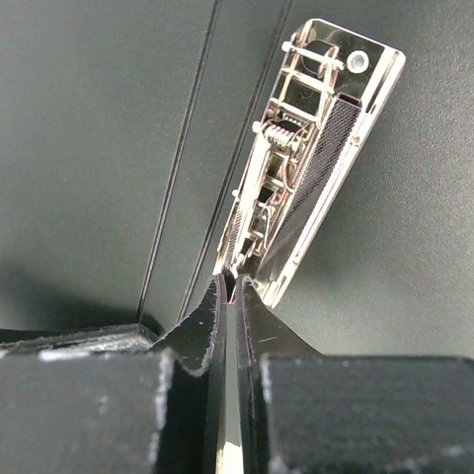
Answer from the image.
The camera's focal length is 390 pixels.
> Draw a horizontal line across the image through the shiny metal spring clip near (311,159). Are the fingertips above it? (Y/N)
N
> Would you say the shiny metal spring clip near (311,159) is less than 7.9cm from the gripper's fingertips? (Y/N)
Y
